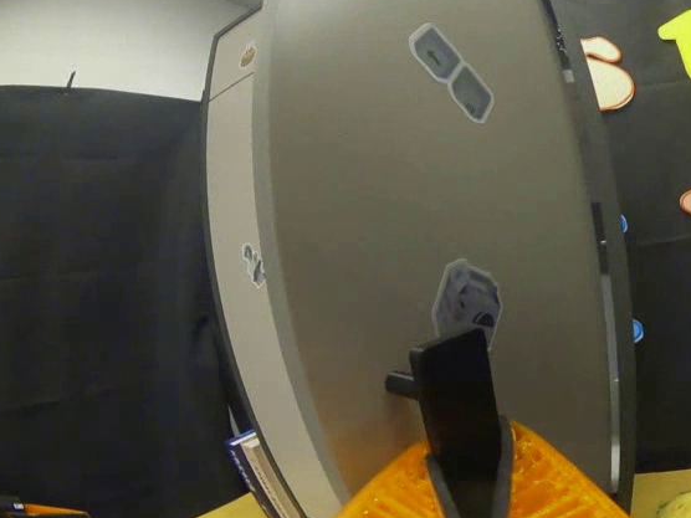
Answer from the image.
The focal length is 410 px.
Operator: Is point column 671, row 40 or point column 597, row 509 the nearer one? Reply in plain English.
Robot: It looks like point column 597, row 509 is nearer.
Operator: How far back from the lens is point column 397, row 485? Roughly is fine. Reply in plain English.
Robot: It's 4 inches away.
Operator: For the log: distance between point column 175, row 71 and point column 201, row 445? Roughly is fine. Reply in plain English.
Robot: Just about 82 inches.
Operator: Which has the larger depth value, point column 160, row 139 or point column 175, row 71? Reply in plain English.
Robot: Point column 175, row 71 is further.
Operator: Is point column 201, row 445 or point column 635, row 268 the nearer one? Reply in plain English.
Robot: That would be point column 635, row 268.
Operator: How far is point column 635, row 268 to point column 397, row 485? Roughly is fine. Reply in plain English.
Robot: About 30 inches, straight-line.
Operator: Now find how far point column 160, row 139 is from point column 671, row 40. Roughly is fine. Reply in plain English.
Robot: Approximately 72 inches.
